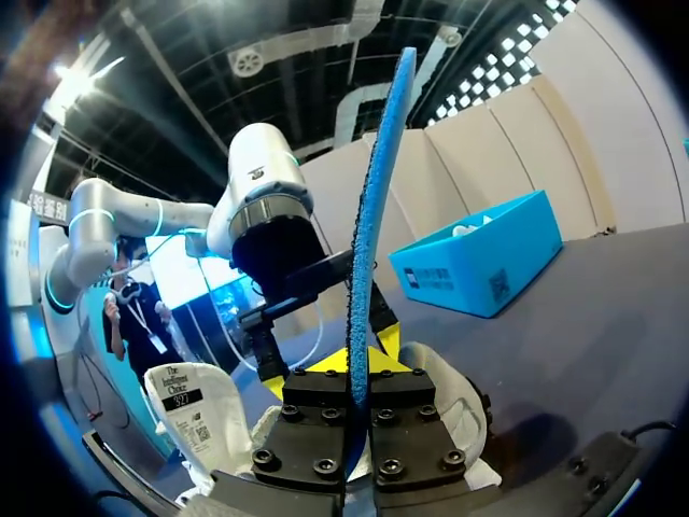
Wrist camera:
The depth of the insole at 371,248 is eight centimetres.
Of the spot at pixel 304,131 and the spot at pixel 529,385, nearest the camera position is the spot at pixel 529,385.
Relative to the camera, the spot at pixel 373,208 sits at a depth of eight centimetres.
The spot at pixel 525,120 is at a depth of one hundred forty-seven centimetres.
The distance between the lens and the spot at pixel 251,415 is thirty-two centimetres.
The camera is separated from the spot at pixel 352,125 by five hundred six centimetres.
